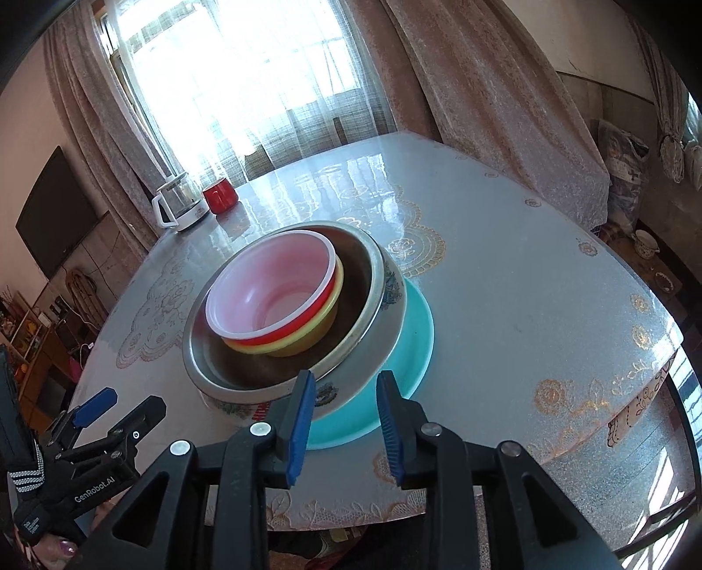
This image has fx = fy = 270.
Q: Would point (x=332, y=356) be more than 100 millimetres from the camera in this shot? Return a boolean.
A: true
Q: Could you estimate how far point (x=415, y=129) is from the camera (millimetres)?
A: 857 millimetres
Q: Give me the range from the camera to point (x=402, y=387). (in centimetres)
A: 18.5 centimetres
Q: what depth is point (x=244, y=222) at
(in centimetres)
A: 55.2 centimetres
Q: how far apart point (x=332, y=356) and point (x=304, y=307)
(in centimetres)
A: 3.9 centimetres
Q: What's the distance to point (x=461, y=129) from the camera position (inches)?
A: 28.3 inches
